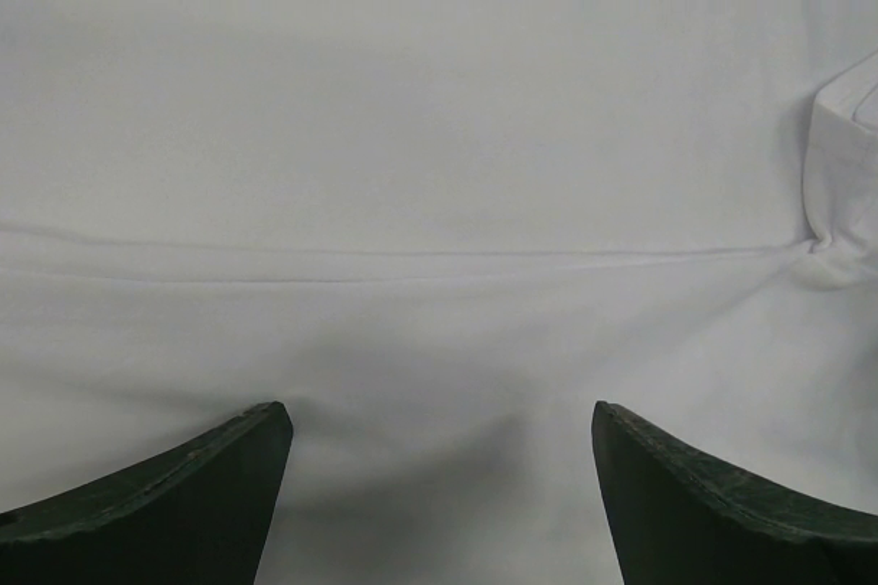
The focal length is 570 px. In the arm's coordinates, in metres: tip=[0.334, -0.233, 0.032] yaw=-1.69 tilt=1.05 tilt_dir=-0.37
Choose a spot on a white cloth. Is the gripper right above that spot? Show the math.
White cloth: pixel (439, 543)
Going straight down, the gripper lands at: (415, 415)
Gap right in the picture: about 0.008 m
Gap up in the picture: about -0.038 m
Picture right, in the arm's axes = (cos(yaw), sin(yaw)) = (cos(-1.69), sin(-1.69)) = (-0.119, -0.993)
Picture up, in the arm's axes = (-sin(yaw), cos(yaw)) = (0.993, -0.119)
Move = gap right * picture right + gap up * picture up = 0.008 * (-0.119, -0.993) + (-0.038) * (0.993, -0.119) = (-0.039, -0.003) m
Target = tip + move = (0.334, -0.233) + (-0.039, -0.003) = (0.295, -0.236) m
Length of the move = sqrt((-0.039)^2 + (-0.003)^2) = 0.039 m
Lined up (within 0.02 m)? 0.039 >= 0.02, so no
